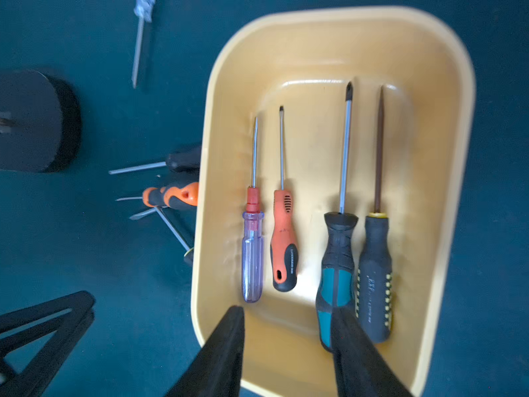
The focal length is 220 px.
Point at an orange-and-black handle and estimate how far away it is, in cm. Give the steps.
Location: (283, 245)
Opposite edges: (271, 241), (296, 241)
Size in pixels = 296 − 271 = 25 px
Physical size ≈ 2.3 cm
Distance = focal length × physical size ÷ size in pixels = 220 × 2.3 ÷ 25 = 20.2 cm
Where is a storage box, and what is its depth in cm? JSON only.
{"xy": [290, 61], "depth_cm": 18.8}
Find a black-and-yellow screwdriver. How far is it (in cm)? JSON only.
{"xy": [376, 266], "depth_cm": 17.8}
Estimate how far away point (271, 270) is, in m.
0.23
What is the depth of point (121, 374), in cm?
28.8
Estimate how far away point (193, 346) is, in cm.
25.8
